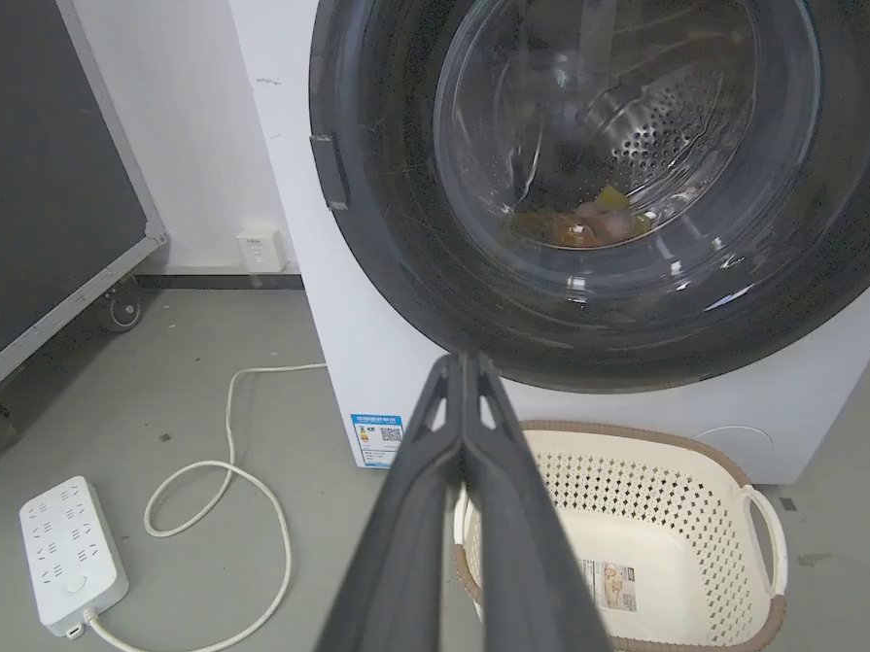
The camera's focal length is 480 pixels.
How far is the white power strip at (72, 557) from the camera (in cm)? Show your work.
True span ~ 11.3 cm
Edge pixels: (30, 573), (114, 543)
Apparent span = sqrt((114 - 30)**2 + (573 - 543)**2) = 89 px
Depth = focal length * true span / apparent span = 480 * 11.3 / 89 = 60.9 cm
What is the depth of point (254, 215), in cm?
109.7
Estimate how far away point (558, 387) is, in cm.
50.9
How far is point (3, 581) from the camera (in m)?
0.62
